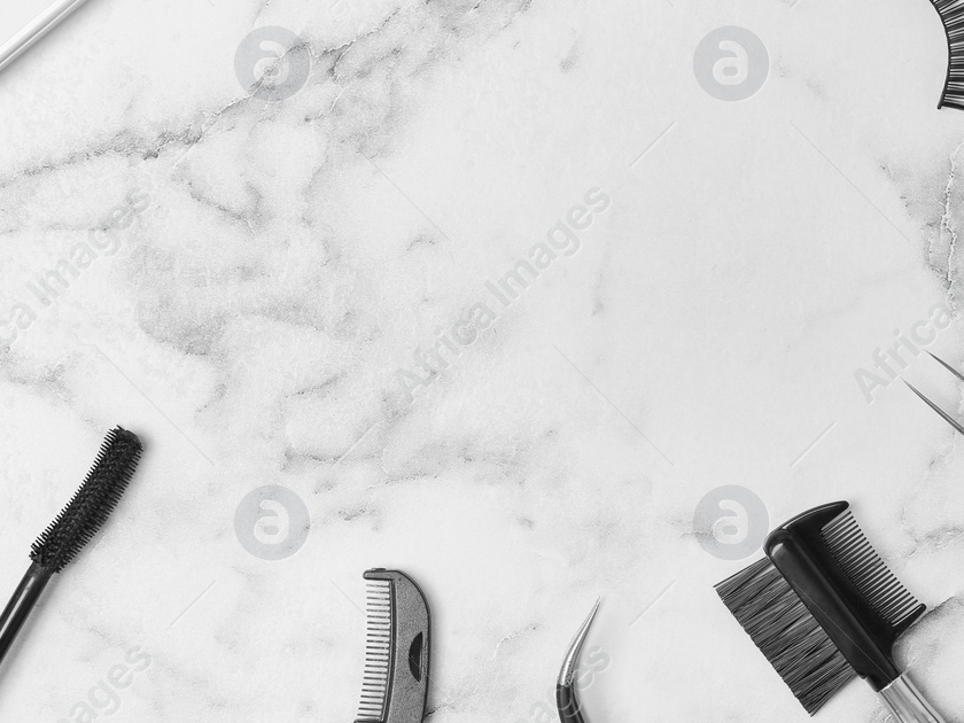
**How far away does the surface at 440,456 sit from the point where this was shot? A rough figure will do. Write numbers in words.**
twenty-two centimetres

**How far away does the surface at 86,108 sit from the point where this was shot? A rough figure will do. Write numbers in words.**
twenty-two centimetres

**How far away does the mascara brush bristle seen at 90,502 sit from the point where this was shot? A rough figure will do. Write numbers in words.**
twenty-one centimetres

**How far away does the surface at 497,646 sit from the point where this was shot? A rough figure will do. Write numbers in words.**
twenty-two centimetres

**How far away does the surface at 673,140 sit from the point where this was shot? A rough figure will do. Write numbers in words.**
twenty-two centimetres

